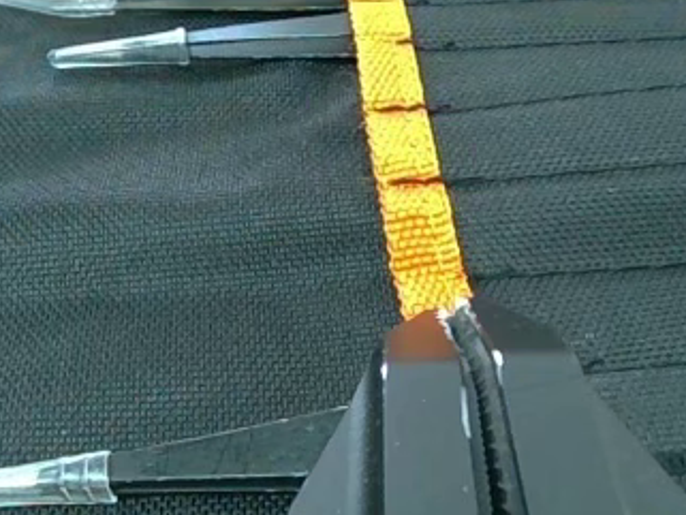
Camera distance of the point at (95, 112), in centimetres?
14.4
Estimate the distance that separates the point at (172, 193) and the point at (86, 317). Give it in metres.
0.024
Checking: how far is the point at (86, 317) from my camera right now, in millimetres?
118
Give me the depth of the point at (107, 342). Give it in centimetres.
11.5
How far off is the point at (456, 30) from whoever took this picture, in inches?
5.9
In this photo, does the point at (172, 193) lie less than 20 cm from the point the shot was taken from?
Yep
